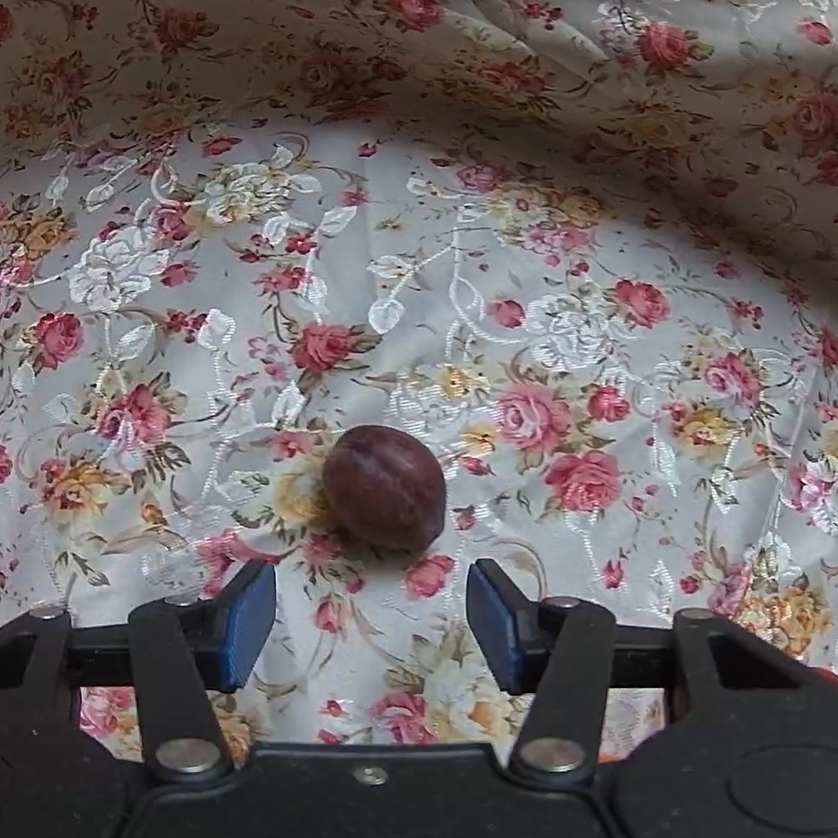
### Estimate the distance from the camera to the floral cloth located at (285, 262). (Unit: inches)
9.4 inches

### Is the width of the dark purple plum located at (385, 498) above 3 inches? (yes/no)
no

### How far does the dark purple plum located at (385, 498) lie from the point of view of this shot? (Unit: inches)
7.0 inches

